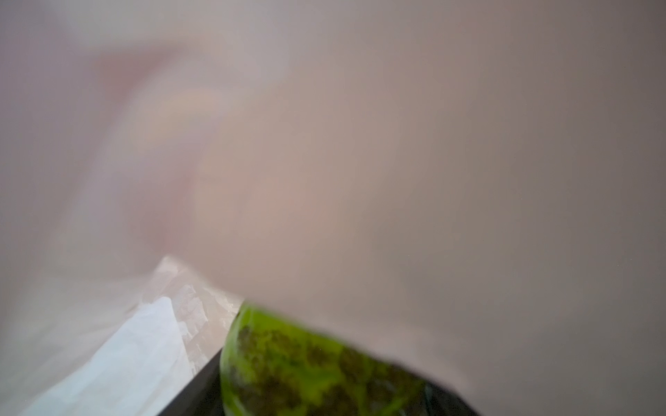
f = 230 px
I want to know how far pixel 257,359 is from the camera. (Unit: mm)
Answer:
Approximately 66 millimeters.
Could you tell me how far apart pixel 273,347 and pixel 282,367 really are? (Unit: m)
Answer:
Approximately 0.006 meters.
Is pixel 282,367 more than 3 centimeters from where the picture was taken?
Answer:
Yep.
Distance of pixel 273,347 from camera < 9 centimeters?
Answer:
Yep.
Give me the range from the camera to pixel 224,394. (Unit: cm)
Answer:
Approximately 6.8 centimeters.
